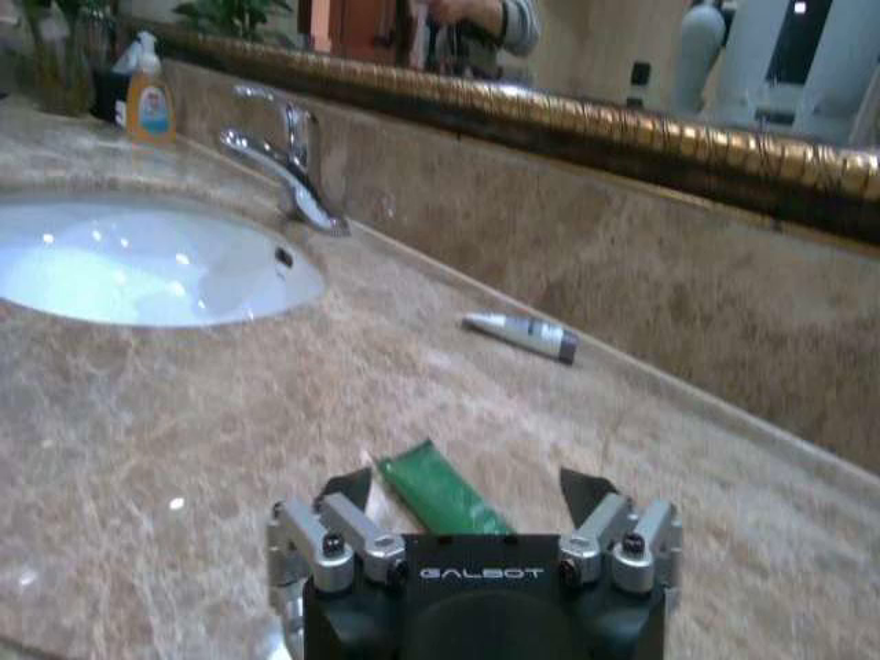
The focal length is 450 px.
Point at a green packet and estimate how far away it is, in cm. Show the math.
Position in the image: (447, 505)
Endpoints: (420, 520), (462, 480)
Apparent span = sqrt((462 - 420)^2 + (520 - 480)^2) = 58 px
Real span: about 2.9 cm
Distance from the camera = focal length * real span / apparent span = 450 * 2.9 / 58 = 22.5 cm
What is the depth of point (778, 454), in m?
0.361
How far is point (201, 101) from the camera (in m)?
0.956
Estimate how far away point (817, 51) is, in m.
0.893
